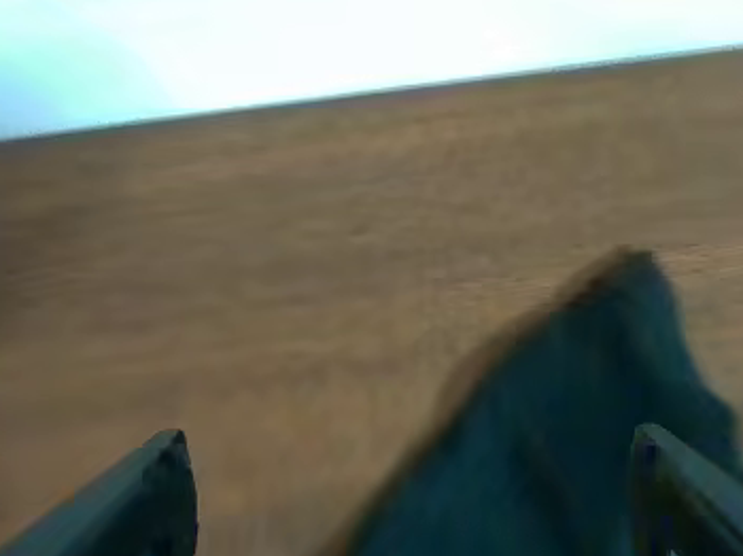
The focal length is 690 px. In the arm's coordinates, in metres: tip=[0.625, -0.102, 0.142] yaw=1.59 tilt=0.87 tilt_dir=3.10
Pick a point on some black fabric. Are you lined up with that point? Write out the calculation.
Black fabric: at (495, 525)
Where the gripper would land if lowered vertically: (381, 495)
Error right in the picture: about 0.038 m
Error up in the picture: about -0.009 m
Picture right, in the arm's axes = (cos(yaw), sin(yaw)) = (cos(1.59), sin(1.59)) = (-0.019, 1.000)
Picture up, in the arm's axes = (-sin(yaw), cos(yaw)) = (-1.000, -0.019)
Move = error right * picture right + error up * picture up = 0.038 * (-0.019, 1.000) + (-0.009) * (-1.000, -0.019) = (0.008, 0.038) m
Target = tip + move = (0.625, -0.102) + (0.008, 0.038) = (0.633, -0.064) m
Distance to move = sqrt(0.008^2 + 0.038^2) = 0.039 m
Lined up (within 0.02 m)? 0.039 >= 0.02, so no
